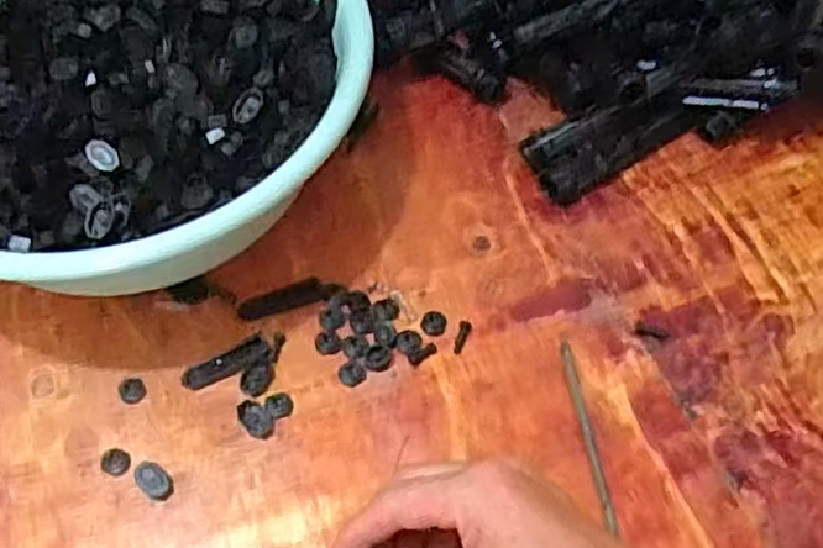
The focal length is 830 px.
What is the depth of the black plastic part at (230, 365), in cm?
46.7
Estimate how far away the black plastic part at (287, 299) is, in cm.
48.9
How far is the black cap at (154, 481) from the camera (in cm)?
44.0
